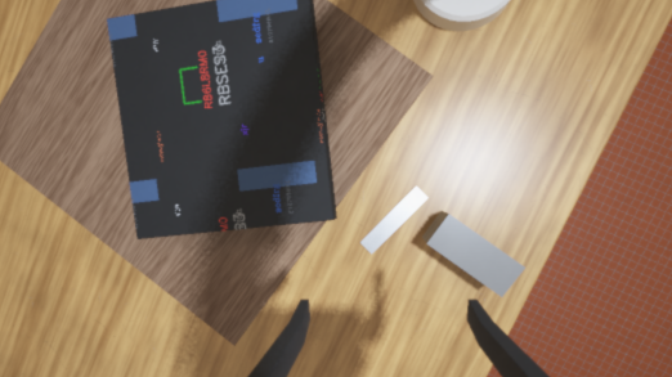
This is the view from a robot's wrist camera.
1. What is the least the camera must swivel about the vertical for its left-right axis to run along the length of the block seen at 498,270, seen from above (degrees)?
35°.
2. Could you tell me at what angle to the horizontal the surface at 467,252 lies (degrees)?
0°.
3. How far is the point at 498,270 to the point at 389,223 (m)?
0.10 metres.
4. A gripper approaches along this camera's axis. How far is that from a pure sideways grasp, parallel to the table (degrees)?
82°.
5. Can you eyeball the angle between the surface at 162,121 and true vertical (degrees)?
90°.
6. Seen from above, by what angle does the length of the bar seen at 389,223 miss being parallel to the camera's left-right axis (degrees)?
46°.
